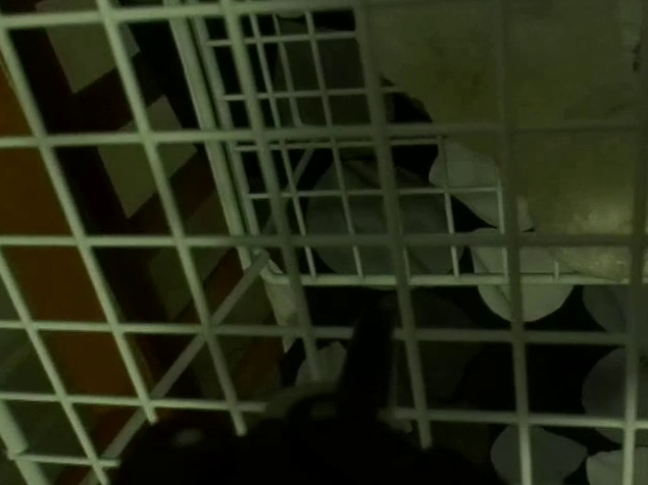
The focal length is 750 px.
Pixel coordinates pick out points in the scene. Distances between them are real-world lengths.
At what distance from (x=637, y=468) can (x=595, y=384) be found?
0.338ft

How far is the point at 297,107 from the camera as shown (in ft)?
1.820

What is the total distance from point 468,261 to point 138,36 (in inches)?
11.50

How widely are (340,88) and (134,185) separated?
0.186 meters

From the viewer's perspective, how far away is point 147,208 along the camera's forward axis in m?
0.614

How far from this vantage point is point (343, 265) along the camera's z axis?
579 millimetres

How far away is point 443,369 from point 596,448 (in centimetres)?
15.6

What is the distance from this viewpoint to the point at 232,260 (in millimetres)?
705

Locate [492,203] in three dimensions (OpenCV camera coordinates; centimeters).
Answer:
(12.6, -2.9, 54.7)

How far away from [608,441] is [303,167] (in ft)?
1.165

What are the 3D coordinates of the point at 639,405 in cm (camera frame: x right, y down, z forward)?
(26.1, 13.6, 58.8)

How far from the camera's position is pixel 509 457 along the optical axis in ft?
2.165

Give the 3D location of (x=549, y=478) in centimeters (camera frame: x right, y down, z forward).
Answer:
(20.8, 22.0, 66.8)

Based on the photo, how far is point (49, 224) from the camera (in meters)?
0.523

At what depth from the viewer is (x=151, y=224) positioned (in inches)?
24.00

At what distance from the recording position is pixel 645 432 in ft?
2.000

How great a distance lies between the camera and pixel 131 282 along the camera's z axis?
58.5 centimetres

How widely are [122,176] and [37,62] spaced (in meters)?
0.115
